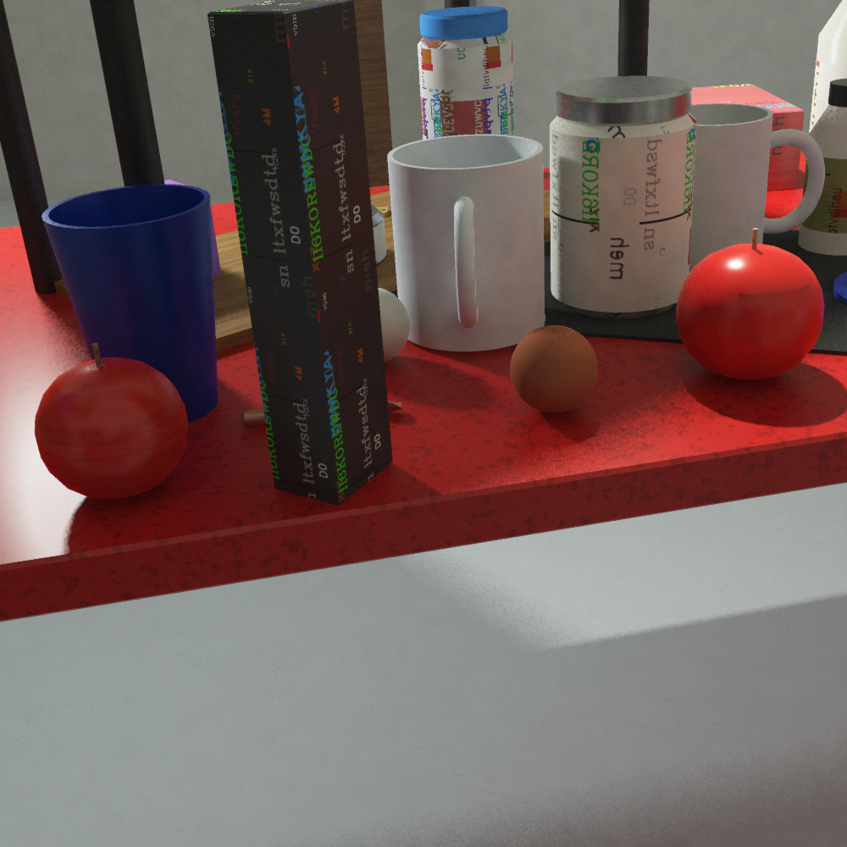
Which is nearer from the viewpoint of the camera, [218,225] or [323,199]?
[323,199]

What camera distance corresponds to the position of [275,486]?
476mm

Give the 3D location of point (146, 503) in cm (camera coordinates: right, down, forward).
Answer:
(-12.3, 3.5, 47.3)

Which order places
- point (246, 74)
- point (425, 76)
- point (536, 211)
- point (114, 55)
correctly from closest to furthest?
point (246, 74), point (114, 55), point (536, 211), point (425, 76)

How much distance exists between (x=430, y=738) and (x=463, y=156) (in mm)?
850

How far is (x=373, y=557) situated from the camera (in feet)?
1.537

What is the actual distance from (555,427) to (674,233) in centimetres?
16.6

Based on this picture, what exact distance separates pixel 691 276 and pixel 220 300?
0.304 m

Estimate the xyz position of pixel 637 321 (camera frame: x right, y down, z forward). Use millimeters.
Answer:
(125, -60, 625)

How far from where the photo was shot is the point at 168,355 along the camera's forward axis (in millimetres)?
521

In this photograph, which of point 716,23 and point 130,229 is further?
point 716,23

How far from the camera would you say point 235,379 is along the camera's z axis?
0.590 meters

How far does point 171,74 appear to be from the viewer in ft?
11.739

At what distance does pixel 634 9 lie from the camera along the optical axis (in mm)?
745

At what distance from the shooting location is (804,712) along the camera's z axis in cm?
129.1

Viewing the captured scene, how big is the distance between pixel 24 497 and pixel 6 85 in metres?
0.330

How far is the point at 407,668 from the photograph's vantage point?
1.409 metres
